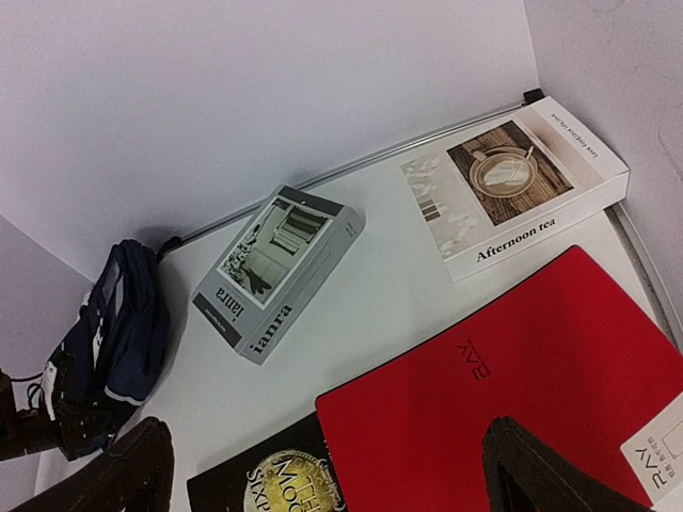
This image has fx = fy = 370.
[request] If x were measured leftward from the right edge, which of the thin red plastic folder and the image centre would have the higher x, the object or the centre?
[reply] the centre
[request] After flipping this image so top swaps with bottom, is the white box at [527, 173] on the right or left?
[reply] right
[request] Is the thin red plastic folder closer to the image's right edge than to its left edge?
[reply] yes
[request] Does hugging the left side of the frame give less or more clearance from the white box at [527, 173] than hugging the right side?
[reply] more
